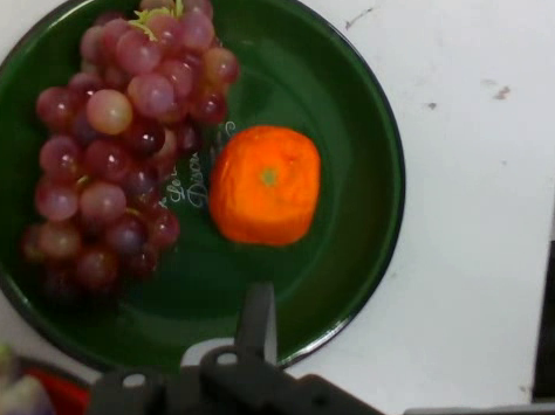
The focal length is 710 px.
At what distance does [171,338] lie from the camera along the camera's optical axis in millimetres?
371

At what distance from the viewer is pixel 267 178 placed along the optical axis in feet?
1.161

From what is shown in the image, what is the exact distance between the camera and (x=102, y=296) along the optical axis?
36.1 centimetres

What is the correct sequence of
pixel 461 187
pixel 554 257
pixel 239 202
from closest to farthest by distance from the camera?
pixel 239 202
pixel 461 187
pixel 554 257

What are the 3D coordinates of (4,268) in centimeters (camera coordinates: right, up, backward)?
(-12.9, -2.9, -34.5)

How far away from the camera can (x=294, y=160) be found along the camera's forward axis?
35.7cm

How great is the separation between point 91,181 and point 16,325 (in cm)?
9.5

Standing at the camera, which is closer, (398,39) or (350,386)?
(350,386)

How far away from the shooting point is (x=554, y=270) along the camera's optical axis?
85.6 cm

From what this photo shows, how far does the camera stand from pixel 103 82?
36.6 cm

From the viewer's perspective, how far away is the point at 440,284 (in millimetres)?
408

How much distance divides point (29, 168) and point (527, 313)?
28.8cm

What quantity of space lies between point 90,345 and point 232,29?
0.192 m

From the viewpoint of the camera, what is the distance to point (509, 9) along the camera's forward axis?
0.454 metres

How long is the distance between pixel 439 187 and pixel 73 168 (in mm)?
210

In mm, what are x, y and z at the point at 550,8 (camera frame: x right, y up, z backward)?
(178, 130, -458)

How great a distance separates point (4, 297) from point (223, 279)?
112 mm

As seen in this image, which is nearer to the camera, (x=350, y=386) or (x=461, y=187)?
(x=350, y=386)

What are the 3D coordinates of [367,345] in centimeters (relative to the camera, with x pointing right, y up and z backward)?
(5.0, -7.8, -39.5)

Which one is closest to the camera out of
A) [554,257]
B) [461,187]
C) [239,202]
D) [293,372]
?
[239,202]

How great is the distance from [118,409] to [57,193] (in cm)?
23.1

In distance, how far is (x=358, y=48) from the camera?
1.424 feet

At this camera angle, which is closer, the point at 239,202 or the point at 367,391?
the point at 239,202
